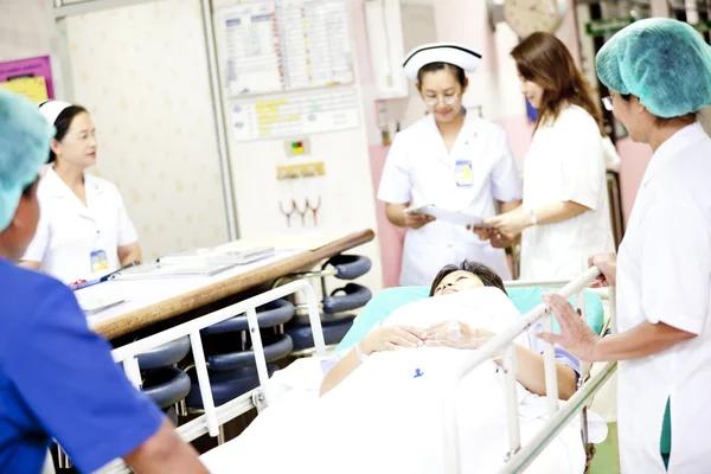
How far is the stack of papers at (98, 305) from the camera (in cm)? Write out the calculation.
Edges: (78, 300), (125, 300)
True span ≈ 14.1 cm
Apparent span = 125 - 78 = 47 px
Focal length ≈ 960 px
Depth = focal length * true span / apparent span = 960 * 14.1 / 47 = 288.0 cm
